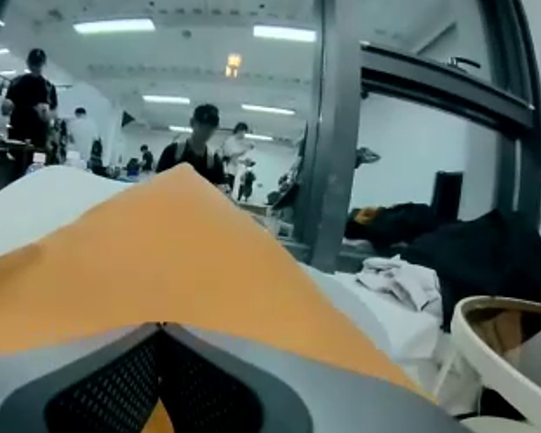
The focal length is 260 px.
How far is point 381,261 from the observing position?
76.2 centimetres

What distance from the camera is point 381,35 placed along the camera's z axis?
10.830ft

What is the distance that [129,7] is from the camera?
2.561m

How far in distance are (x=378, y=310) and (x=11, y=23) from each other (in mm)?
5354

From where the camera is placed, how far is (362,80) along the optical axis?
89.4cm

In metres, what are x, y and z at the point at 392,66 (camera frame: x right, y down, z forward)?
(0.421, -0.460, 0.815)

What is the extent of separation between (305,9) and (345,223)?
3.296 metres

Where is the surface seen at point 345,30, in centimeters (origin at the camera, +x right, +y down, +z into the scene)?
(26.3, -54.4, 73.6)

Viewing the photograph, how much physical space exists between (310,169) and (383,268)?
0.376 meters

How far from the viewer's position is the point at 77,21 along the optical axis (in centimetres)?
230.2

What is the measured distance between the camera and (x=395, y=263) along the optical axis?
716mm

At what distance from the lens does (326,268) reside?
0.779 metres

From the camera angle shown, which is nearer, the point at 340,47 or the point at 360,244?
the point at 340,47

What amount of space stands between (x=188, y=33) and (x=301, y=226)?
12.188ft

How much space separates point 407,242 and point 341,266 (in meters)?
0.391

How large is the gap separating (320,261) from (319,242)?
54 mm

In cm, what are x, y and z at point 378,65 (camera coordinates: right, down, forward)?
(37.1, -46.2, 80.7)

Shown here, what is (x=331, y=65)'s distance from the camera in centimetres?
78.4

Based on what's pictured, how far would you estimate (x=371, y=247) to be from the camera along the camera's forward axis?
103.0cm
